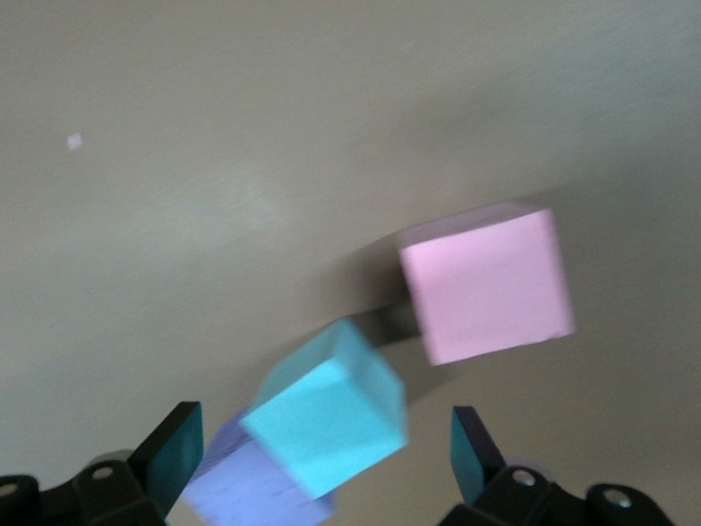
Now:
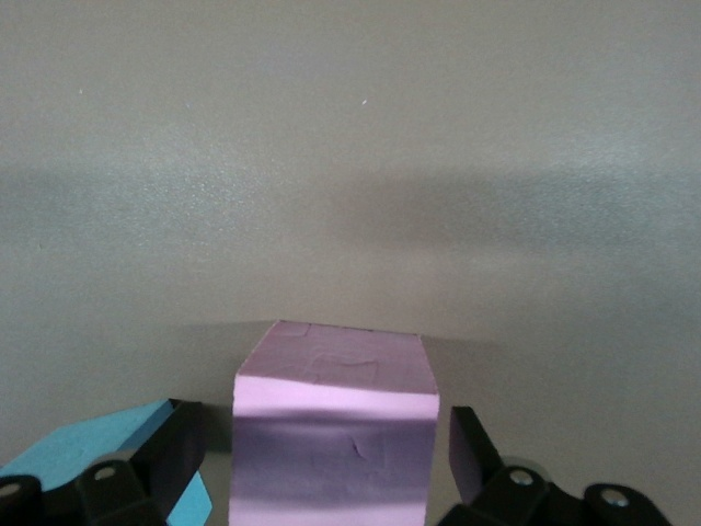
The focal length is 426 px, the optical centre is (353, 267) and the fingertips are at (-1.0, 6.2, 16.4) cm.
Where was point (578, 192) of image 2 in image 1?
[593, 43]
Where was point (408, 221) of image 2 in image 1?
[471, 117]
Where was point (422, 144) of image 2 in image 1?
[463, 55]
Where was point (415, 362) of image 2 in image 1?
[516, 207]
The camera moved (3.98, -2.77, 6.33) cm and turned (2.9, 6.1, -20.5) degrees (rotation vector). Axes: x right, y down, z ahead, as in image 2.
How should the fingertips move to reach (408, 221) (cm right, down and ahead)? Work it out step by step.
In image 1: (471, 117)
Lens distortion: small
Without the rotation = (471, 117) rotated by (-2.9, -6.1, 20.5) degrees = (462, 185)
Disparity in x = 462 − 408 = 54 px
Pixels from centre = 462 − 353 = 109 px
Depth = (focal length × move right − pixels from centre × move ahead) / disparity = (426 × 3.98 − 109 × 6.33) / 54 = (1695.48 − 689.97) / 54 = 1005.51 / 54 = 18.6 cm
Right of the camera = (x − centre x) × depth / focal length = (408 − 353) × 18.6 / 426 = 2.4 cm
Down from the camera = (y − centre y) × depth / focal length = (221 − 267) × 18.6 / 426 = -2.0 cm
From the fingertips = (right, down, depth) − fingertips = (2.4, -2.0, 18.6) − (-1.0, 6.2, 16.4) = (3.4, -8.2, 2.2) cm
Between the fingers? no
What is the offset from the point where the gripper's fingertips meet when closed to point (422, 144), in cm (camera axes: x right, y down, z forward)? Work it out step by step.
In image 1: (463, 55)
Lens distortion: small
Without the rotation = (463, 55) rotated by (-2.9, -6.1, 20.5) degrees = (475, 128)
Disparity in x = 475 − 422 = 53 px
Pixels from centre = 475 − 353 = 122 px
Depth = (focal length × move right − pixels from centre × move ahead) / disparity = (426 × 3.98 − 122 × 6.33) / 53 = (1695.48 − 772.26) / 53 = 923.22 / 53 = 17.4 cm
Right of the camera = (x − centre x) × depth / focal length = (422 − 353) × 17.4 / 426 = 2.8 cm
Down from the camera = (y − centre y) × depth / focal length = (144 − 267) × 17.4 / 426 = -5.0 cm
From the fingertips = (right, down, depth) − fingertips = (2.8, -5.0, 17.4) − (-1.0, 6.2, 16.4) = (3.8, -11.2, 1.0) cm
Between the fingers? no
